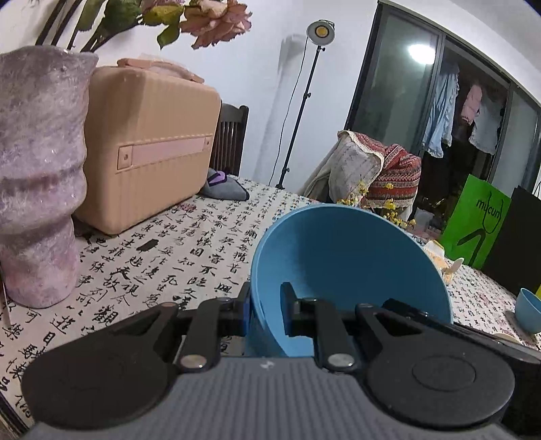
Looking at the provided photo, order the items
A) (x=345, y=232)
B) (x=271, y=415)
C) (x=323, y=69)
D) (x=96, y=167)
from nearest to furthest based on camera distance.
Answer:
(x=271, y=415), (x=345, y=232), (x=96, y=167), (x=323, y=69)

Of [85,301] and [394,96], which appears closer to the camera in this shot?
[85,301]

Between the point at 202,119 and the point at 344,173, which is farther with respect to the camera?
the point at 344,173

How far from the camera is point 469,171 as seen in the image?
2670 mm

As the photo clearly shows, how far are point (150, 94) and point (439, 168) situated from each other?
346.7 centimetres

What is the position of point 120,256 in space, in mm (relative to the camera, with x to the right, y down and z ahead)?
(-203, 43, 303)

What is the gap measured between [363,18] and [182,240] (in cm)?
226.0

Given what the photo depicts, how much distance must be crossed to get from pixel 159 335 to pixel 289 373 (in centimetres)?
4.3

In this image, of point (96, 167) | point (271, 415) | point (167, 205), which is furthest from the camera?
point (167, 205)

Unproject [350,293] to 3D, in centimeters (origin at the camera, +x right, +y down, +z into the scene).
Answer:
(7.4, 6.2, 21.7)

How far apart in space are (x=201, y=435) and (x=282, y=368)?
0.094 ft

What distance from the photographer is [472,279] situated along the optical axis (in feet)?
1.826

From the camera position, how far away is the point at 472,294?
0.471 meters

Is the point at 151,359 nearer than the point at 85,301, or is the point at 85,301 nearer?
the point at 151,359

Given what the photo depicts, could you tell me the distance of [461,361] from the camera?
47mm

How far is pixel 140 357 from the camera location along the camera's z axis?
2.20 inches

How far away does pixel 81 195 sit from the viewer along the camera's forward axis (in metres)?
0.194

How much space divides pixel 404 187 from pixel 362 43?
137.5cm

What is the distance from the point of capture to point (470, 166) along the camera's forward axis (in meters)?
2.621

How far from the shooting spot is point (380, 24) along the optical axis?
60.50 inches

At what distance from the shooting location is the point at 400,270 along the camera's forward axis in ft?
0.631

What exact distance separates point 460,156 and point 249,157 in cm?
287.2

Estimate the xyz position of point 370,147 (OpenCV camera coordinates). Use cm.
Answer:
(51.5, -39.0, 116.1)
